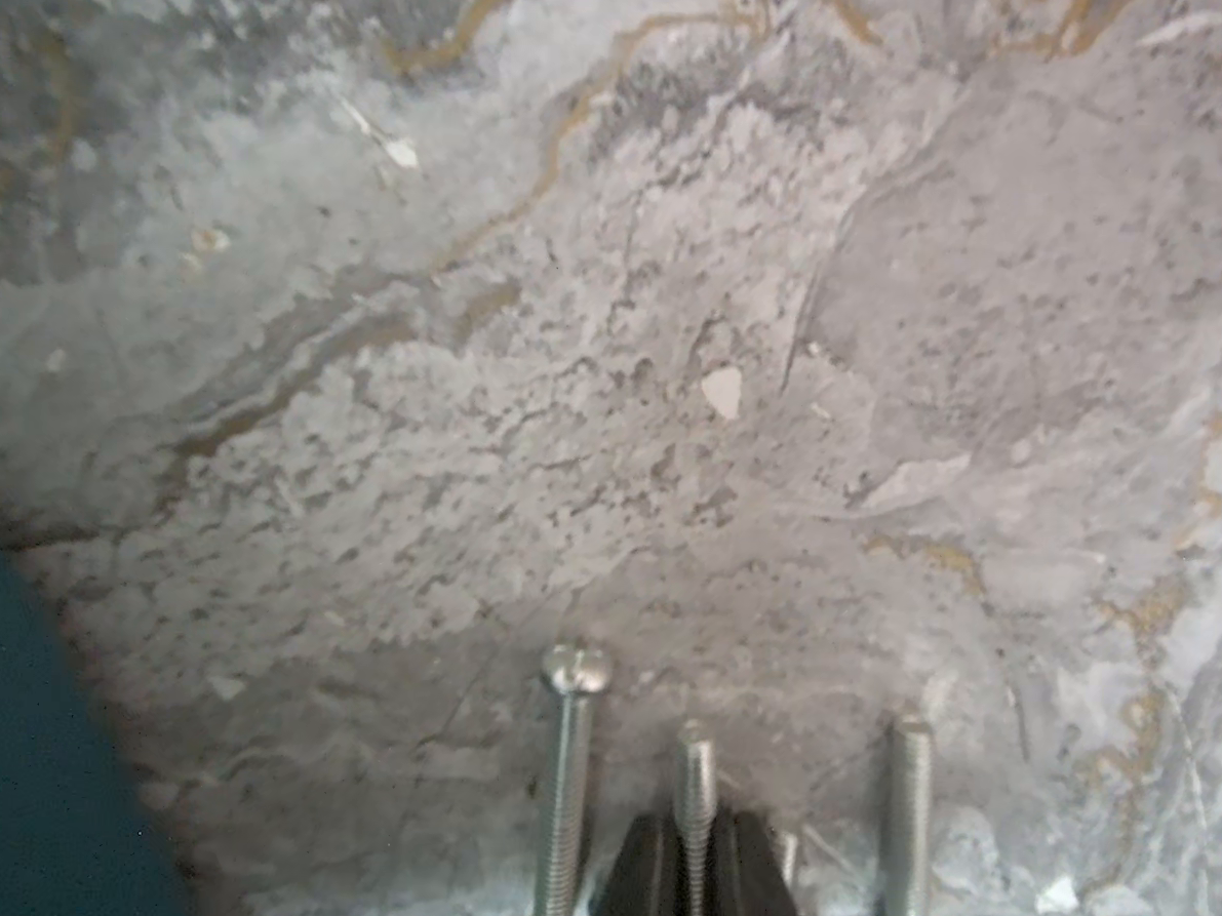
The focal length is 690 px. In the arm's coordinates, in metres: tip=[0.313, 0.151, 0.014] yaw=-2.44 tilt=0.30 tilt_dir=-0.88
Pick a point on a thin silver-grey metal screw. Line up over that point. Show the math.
Thin silver-grey metal screw: pixel (573, 666)
Spot straight below the gripper: (707, 849)
Offset right in the image ≈ -0.018 m
Offset up in the image ≈ 0.025 m
Image right, in the arm's axes = (cos(yaw), sin(yaw)) = (cos(-2.44), sin(-2.44)) = (-0.764, -0.645)
Image up, in the arm's axes = (-sin(yaw), cos(yaw)) = (0.645, -0.764)
Move = offset right × image right + offset up × image up = -0.018 × (-0.764, -0.645) + 0.025 × (0.645, -0.764) = (0.030, -0.007) m
New position = tip + move = (0.313, 0.151) + (0.030, -0.007) = (0.343, 0.144) m
Distance to move = √(0.030² + (-0.007)²) = 0.031 m
Lined up already (within 0.02 m)? 0.031 ≥ 0.02, so no
